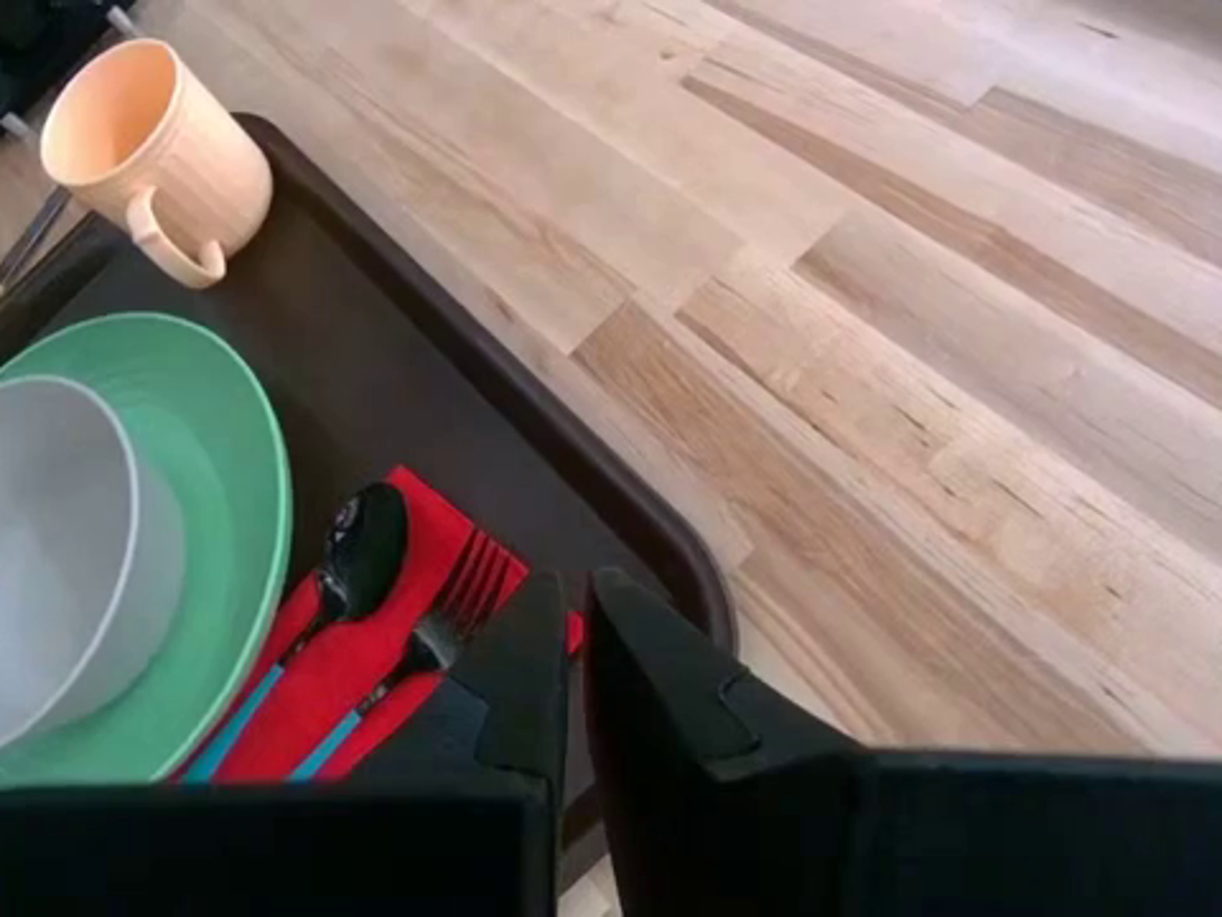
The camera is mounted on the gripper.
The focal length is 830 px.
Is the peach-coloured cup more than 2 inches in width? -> yes
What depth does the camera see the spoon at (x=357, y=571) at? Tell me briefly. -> That's 13.4 inches.
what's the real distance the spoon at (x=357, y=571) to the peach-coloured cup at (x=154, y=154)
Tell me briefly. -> Roughly 8.6 inches.
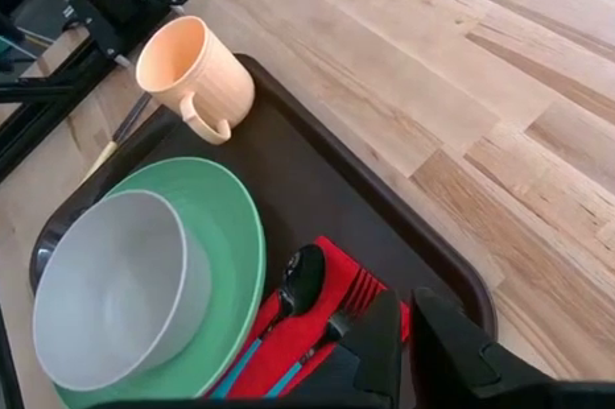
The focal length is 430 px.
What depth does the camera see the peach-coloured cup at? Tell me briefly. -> That's 15.1 inches.
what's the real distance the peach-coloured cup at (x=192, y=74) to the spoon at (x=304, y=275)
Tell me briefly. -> Roughly 8.3 inches.
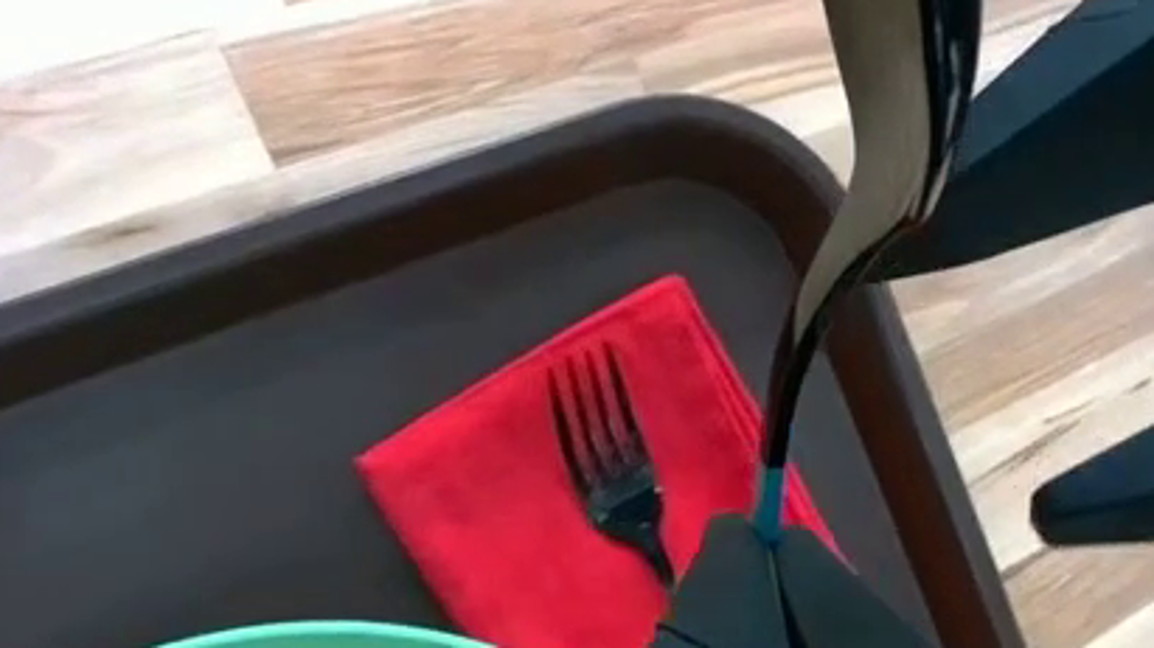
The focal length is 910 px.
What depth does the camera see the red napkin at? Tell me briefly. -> That's 10.9 inches.
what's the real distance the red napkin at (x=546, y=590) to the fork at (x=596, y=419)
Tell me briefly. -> Roughly 2.1 inches.
